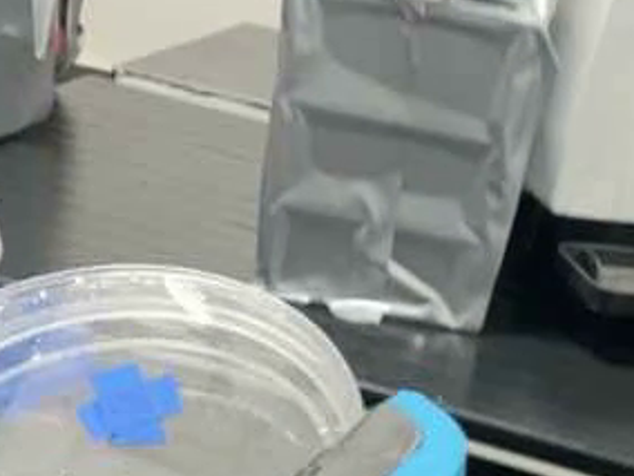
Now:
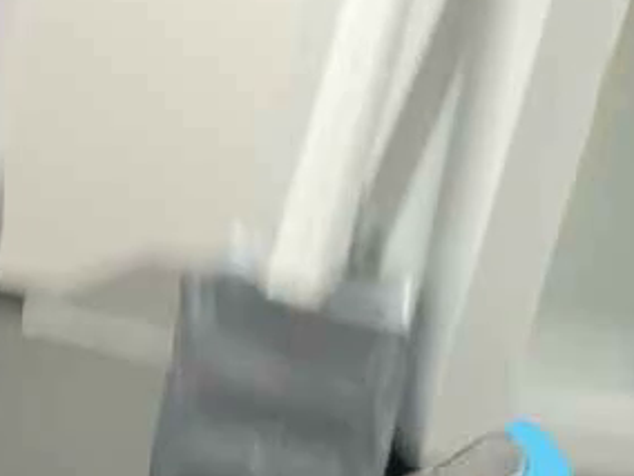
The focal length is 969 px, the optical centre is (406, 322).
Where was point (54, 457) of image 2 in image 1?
[159, 208]
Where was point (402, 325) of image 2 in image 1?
[540, 24]
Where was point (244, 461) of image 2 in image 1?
[361, 199]
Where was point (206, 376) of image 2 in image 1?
[316, 101]
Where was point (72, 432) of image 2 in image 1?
[176, 185]
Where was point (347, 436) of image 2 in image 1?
[474, 169]
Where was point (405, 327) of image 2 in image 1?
[542, 34]
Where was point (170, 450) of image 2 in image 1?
[281, 187]
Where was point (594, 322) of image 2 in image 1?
out of view
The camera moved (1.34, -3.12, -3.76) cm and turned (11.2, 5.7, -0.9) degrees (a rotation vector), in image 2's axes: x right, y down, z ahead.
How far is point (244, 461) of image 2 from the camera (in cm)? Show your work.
In image 1: (361, 199)
Lens distortion: small
With the camera's turn undone = (361, 199) rotated by (-11.2, -5.7, 0.9) degrees = (264, 388)
Parallax in y = 388 - 461 = -73 px
Pixels from centre = 388 - 322 = 66 px
Depth = (focal length · move down - pixels from centre · move ahead) / parallax = (969 · (-3.12) - 66 · (-3.76)) / (-73) = (-3023.28 - (-248.16)) / (-73) = -2775.12 / (-73) = 38.0 cm
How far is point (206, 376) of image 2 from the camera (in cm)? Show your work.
In image 1: (316, 101)
Lens distortion: small
With the camera's turn undone = (316, 101) rotated by (-11.2, -5.7, 0.9) degrees = (223, 290)
Parallax in y = 290 - 376 = -86 px
Pixels from centre = 290 - 322 = -32 px
Depth = (focal length · move down - pixels from centre · move ahead) / parallax = (969 · (-3.12) - (-32) · (-3.76)) / (-86) = (-3023.28 - 120.32) / (-86) = -3143.6 / (-86) = 36.6 cm
